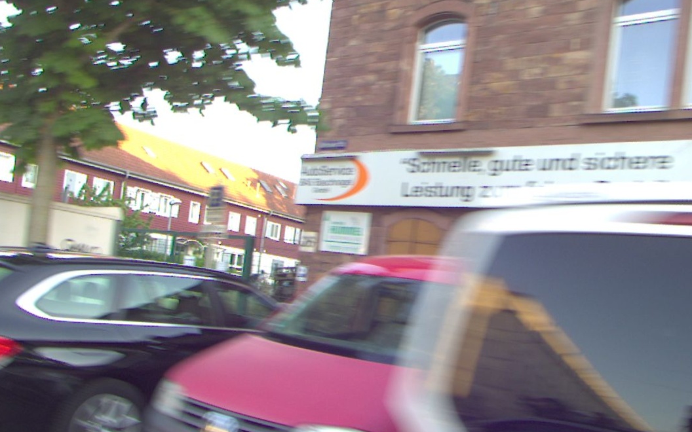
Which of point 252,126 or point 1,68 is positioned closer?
point 252,126

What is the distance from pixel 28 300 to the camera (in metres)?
4.25

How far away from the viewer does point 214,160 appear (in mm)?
46822

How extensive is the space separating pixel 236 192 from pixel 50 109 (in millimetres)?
36986

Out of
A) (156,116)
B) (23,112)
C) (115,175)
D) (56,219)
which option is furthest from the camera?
(115,175)

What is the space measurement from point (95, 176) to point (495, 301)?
36.1m

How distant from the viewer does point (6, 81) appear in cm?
802

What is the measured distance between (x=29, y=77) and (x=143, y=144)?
34034 mm

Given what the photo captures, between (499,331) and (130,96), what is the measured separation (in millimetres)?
7305

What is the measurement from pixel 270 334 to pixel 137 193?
35026 millimetres

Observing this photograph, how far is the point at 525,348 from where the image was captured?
1635 mm

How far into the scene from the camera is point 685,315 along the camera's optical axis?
4.77 feet

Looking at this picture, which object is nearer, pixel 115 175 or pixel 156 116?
pixel 156 116

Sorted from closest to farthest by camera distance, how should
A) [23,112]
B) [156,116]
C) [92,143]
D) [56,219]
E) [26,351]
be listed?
[26,351], [92,143], [23,112], [156,116], [56,219]

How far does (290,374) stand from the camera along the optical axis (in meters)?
3.67

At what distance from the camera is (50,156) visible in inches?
296

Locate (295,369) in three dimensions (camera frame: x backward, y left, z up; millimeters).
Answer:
(-3741, 289, -864)

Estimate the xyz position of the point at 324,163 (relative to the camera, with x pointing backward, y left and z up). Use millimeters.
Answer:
(-13524, 413, 992)

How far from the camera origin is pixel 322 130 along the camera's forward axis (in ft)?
23.4

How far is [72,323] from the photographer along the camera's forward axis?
433cm

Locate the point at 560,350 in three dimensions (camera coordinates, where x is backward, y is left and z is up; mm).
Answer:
(-1627, -563, -338)

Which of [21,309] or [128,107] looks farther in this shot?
[128,107]

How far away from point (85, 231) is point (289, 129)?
3887mm
